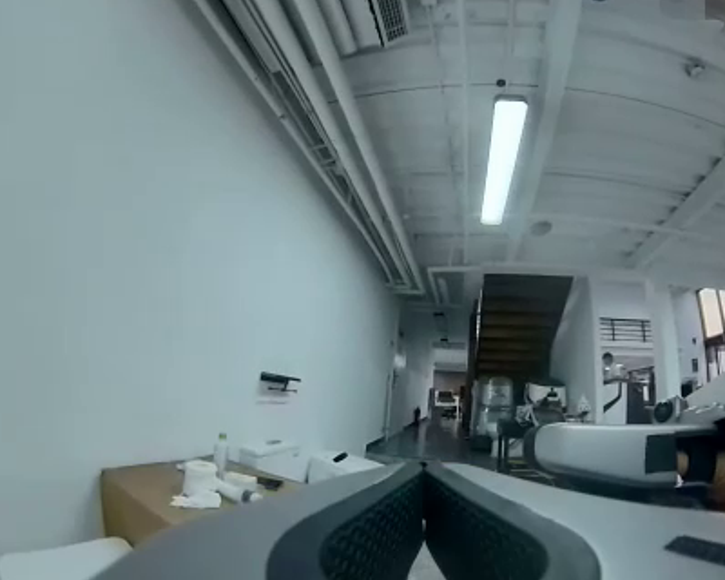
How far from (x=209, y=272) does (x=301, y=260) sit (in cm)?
77.2

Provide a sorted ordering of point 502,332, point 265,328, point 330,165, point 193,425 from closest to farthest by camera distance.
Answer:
point 193,425 → point 265,328 → point 330,165 → point 502,332

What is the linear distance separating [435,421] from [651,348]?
10.731 ft

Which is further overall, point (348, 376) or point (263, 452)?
point (348, 376)

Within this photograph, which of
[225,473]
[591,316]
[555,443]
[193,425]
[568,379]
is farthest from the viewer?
[568,379]

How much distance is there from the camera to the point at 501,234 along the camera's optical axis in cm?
277.2

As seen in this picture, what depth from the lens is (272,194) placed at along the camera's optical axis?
165.2 cm

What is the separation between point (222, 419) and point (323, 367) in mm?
1032

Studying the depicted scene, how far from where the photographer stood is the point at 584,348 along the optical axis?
260.1 centimetres

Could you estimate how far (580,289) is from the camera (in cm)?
287.5

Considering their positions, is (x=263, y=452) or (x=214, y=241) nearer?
(x=263, y=452)

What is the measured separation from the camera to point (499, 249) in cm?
302.6

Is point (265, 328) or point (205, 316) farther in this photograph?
point (265, 328)

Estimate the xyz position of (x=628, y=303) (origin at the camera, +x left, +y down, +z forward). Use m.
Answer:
(-3.440, 0.068, 2.591)

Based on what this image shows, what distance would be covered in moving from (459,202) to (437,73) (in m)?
1.24

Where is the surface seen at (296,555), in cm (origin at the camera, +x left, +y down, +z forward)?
(1.9, 6.1, 4.8)

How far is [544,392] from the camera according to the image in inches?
114.87

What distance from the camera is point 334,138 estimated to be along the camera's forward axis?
165.2 cm

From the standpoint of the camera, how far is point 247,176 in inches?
57.18

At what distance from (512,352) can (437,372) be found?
1218 millimetres

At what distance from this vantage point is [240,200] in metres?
1.41

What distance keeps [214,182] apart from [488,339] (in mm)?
3840

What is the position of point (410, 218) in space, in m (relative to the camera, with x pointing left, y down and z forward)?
(-0.491, -0.767, 2.875)
